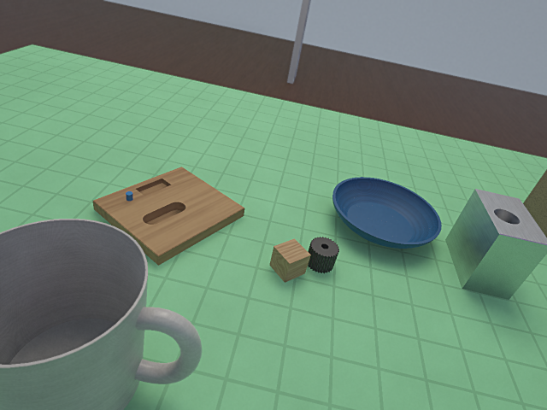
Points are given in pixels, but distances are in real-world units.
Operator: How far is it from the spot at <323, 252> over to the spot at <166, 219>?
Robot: 13 cm
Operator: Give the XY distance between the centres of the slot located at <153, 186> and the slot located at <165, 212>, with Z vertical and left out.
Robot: 4 cm
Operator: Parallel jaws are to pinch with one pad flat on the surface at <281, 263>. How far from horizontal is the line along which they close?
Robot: 1°
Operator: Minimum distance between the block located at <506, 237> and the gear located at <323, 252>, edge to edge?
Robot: 11 cm
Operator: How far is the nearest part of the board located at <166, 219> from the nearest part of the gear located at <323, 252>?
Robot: 7 cm
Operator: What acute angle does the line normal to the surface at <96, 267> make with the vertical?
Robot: 86°
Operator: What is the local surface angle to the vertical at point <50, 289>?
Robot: 4°
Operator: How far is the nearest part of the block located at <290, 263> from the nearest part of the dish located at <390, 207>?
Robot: 6 cm
